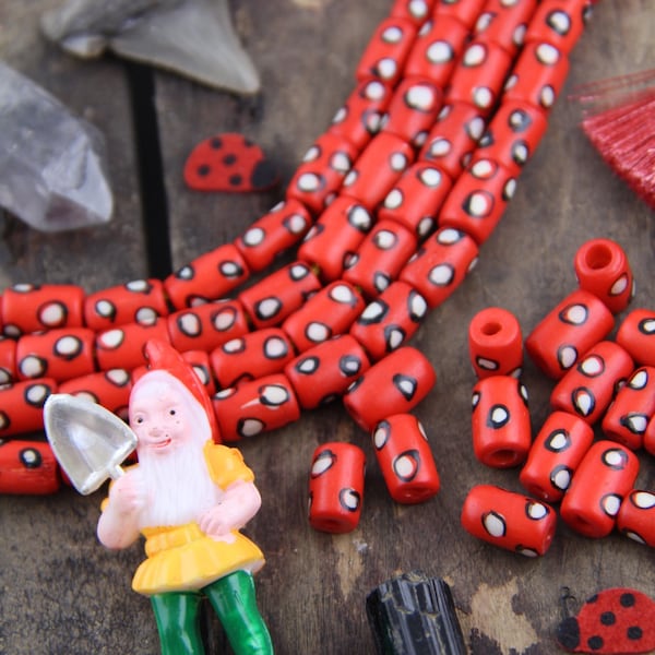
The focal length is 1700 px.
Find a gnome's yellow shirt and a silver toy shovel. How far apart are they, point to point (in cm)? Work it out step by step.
Gnome's yellow shirt: pixel (193, 545), depth ≈ 20.0 cm
Silver toy shovel: pixel (86, 440), depth ≈ 20.2 cm
Offset in the image plane ≈ 1.8 cm
Depth offset = 20.2 - 20.0 = 0.2 cm
Distance = √(offset in the image plane² + depth offset²) = √(1.8² + 0.2²) = 1.8 cm
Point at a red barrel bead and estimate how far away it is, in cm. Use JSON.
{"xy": [509, 520], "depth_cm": 21.0}
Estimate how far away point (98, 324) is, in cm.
23.3
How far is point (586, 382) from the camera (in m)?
0.219
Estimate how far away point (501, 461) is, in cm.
22.0
